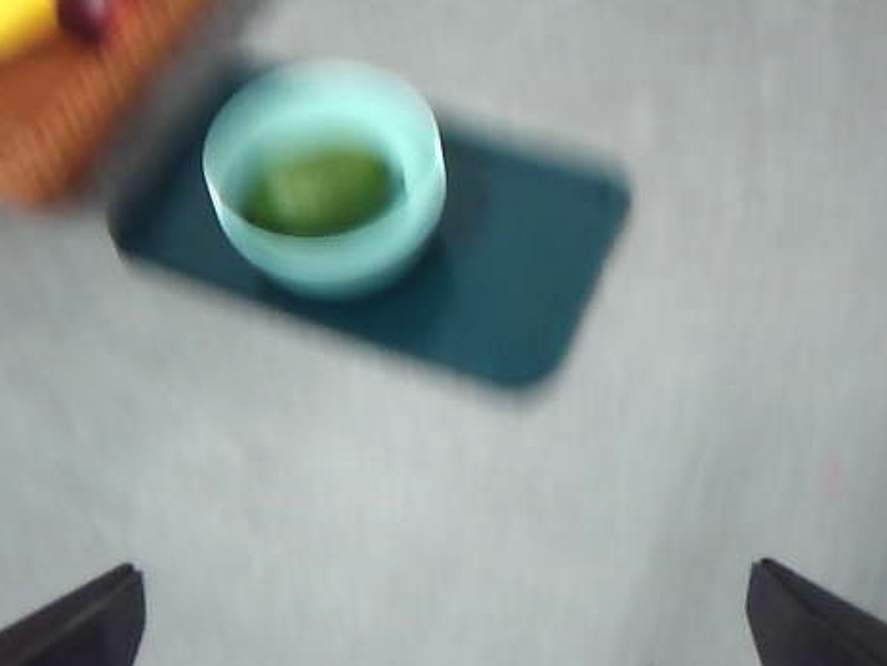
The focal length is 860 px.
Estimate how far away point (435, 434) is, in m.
0.432
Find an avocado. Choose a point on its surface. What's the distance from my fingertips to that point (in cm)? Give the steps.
Where the fingertips would meet: pixel (453, 589), depth ≈ 12.3 cm
Avocado: pixel (315, 191), depth ≈ 43.3 cm
Forward = object depth - fingertip depth = 43.3 - 12.3 = 31.0 cm
Right of the fingertips ≈ -6.7 cm
Down from the fingertips ≈ -12.6 cm
Total distance = √(forward² + right² + down²) = √(31.0² + (-6.7)² + (-12.6)²) = 34.1 cm
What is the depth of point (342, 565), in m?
0.403
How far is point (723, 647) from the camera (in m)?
0.378
